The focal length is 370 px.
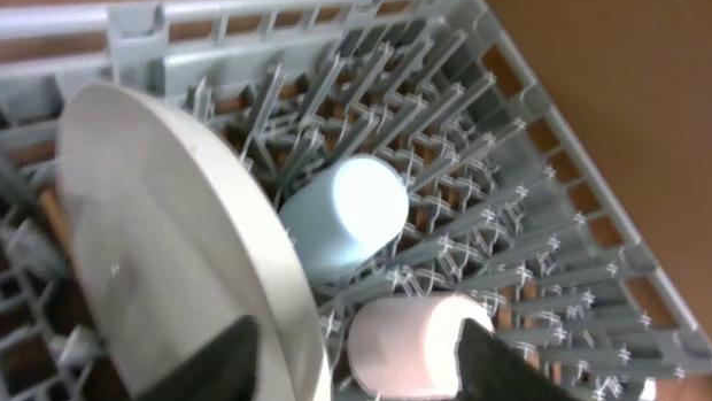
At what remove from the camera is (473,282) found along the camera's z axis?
0.341 meters

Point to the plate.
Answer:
(163, 223)

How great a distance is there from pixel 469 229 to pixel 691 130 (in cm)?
23.1

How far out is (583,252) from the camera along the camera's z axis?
407 mm

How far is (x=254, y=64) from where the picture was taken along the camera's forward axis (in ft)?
1.035

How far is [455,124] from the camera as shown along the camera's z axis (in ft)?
1.444

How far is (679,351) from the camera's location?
37.3 centimetres

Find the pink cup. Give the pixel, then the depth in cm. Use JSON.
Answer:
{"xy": [410, 337], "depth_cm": 22.3}

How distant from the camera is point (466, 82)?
17.81 inches

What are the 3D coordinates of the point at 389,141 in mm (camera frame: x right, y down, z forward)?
(36, -61, 391)

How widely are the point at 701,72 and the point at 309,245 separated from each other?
38.1cm

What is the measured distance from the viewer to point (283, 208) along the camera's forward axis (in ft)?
0.920

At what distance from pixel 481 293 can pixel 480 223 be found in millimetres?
70

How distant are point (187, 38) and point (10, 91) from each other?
111 millimetres

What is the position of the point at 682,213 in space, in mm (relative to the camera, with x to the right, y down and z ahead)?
(335, 13, 379)

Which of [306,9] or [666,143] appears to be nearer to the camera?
[306,9]

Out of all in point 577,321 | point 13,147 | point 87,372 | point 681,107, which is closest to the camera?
point 87,372

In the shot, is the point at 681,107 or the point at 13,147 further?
the point at 681,107

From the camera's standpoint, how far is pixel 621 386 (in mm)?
405

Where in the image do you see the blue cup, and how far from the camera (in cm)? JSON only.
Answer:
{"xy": [340, 211], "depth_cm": 22.0}
